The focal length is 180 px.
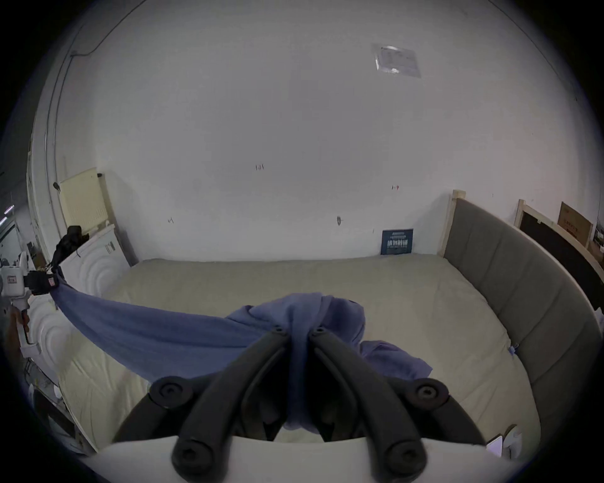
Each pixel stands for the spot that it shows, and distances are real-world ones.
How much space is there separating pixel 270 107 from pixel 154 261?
4.012 feet

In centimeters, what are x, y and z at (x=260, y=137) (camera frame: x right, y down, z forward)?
(-18.0, -45.1, 67.7)

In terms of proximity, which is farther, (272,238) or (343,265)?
(272,238)

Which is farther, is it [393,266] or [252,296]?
[393,266]

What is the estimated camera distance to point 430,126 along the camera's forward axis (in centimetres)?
57.2

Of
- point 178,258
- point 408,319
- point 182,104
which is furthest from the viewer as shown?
point 178,258

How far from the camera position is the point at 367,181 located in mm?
735

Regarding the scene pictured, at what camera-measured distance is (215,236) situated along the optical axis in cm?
91.4

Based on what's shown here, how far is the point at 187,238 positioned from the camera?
938 millimetres

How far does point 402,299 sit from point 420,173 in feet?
1.889

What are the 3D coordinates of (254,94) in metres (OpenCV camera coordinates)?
(-0.203, -0.635, 0.582)

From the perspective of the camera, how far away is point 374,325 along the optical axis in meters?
0.488

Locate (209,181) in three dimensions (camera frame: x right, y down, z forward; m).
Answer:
(-0.460, -0.300, 0.778)

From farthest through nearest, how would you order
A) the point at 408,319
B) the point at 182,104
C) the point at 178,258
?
the point at 178,258 → the point at 182,104 → the point at 408,319

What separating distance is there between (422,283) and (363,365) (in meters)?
0.728

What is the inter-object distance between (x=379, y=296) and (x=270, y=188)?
64.4 centimetres

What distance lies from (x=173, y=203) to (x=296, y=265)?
0.790 metres

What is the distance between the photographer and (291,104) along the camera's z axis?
60.3cm

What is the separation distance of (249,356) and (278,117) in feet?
2.658

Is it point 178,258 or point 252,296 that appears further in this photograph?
point 178,258

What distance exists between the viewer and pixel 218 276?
32.00 inches

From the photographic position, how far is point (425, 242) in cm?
83.4

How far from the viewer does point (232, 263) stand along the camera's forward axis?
923 mm
